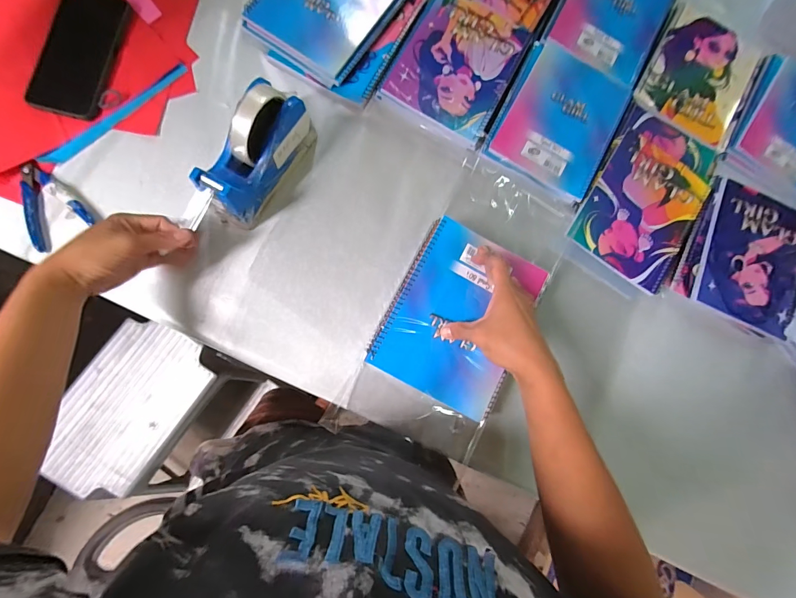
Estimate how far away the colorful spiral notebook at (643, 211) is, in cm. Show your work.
Opposite edges: (679, 131), (608, 268)
Real size ≈ 21.6 cm
Size in the image = √((679 − 608)² + (268 − 131)²) = 154 px
Focal length ≈ 370 px
Depth = focal length × real size / size in the image = 370 × 21.6 / 154 = 51.9 cm
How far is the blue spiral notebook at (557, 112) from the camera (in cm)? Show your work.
Opposite edges: (589, 65), (531, 177)
Real size ≈ 17.8 cm
Size in the image = √((589 − 531)² + (177 − 65)²) = 126 px
Depth = focal length × real size / size in the image = 370 × 17.8 / 126 = 52.3 cm
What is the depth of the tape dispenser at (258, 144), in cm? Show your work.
Opposite edges: (286, 93), (193, 230)
Real size ≈ 19.4 cm
Size in the image = √((286 − 193)² + (230 − 93)²) = 166 px
Depth = focal length × real size / size in the image = 370 × 19.4 / 166 = 43.2 cm
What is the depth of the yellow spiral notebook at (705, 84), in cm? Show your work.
Opposite edges: (724, 26), (674, 126)
Real size ≈ 16.9 cm
Size in the image = √((724 − 674)² + (126 − 26)²) = 112 px
Depth = focal length × real size / size in the image = 370 × 16.9 / 112 = 55.8 cm
